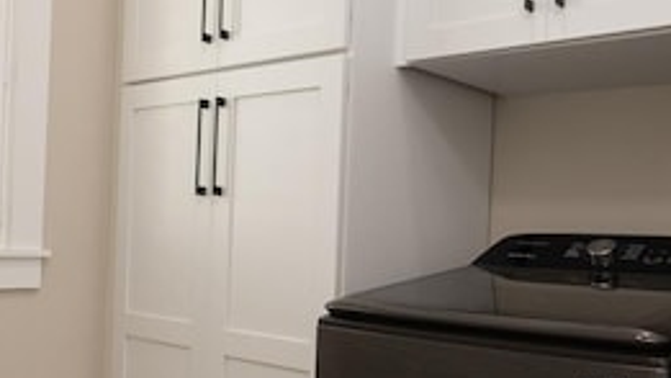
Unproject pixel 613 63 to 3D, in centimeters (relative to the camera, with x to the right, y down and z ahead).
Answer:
(56, -25, 155)

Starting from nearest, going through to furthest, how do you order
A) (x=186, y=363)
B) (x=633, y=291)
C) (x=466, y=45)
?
(x=633, y=291) < (x=466, y=45) < (x=186, y=363)

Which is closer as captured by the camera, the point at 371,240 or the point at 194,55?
the point at 371,240

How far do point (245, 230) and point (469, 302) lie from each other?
2.19 ft

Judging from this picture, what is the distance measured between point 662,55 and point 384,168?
0.60m

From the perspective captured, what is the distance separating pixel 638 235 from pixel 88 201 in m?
1.49

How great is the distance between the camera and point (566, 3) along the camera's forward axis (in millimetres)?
1429

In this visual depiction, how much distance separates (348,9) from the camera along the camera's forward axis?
1625mm

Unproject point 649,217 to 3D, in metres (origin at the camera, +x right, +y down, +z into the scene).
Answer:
(0.70, 0.06, 1.68)

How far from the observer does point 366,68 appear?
64.8 inches

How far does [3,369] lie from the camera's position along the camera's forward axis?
2.09 meters

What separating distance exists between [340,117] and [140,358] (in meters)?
0.95

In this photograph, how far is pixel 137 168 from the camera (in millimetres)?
2181

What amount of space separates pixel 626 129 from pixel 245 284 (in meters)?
0.94

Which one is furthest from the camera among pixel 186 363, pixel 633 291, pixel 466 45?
pixel 186 363

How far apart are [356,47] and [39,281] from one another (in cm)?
112

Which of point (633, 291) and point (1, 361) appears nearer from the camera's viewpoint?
point (633, 291)

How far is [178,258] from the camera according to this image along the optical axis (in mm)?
2016

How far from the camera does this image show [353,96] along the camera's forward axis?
5.30ft

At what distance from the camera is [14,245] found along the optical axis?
83.0 inches

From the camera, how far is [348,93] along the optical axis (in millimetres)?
1613

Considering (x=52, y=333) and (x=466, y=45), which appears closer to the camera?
(x=466, y=45)

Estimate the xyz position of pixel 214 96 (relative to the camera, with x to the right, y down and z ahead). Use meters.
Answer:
(-0.28, -0.22, 1.93)
